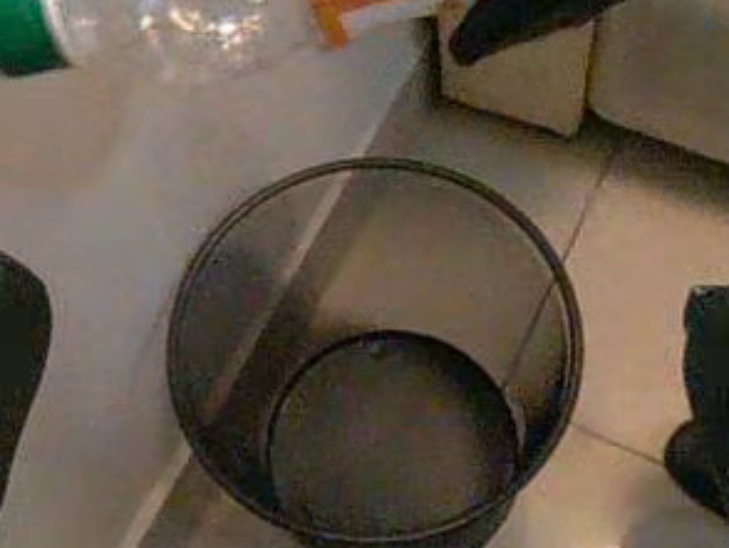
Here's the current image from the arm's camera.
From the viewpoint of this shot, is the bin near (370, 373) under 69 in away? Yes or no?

Yes.

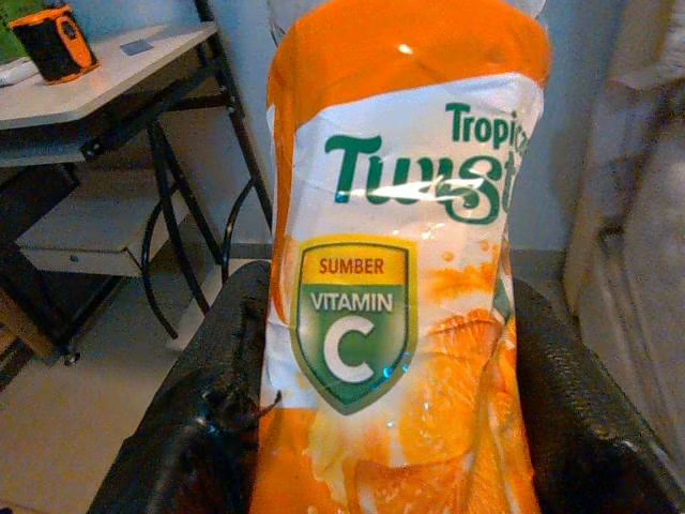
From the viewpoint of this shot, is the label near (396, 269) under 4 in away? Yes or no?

Yes.

